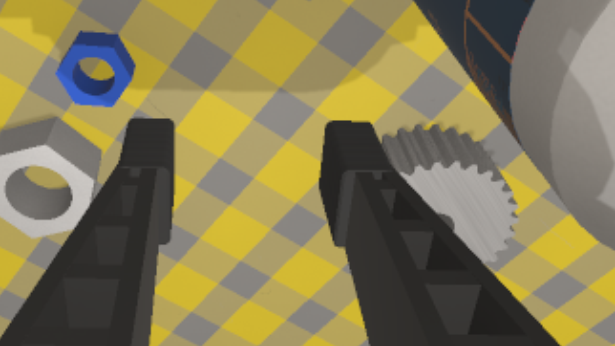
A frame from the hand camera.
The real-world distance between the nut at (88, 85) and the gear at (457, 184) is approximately 0.11 m.
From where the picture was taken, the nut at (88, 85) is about 0.19 m away.
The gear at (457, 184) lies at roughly 0.20 m from the camera.
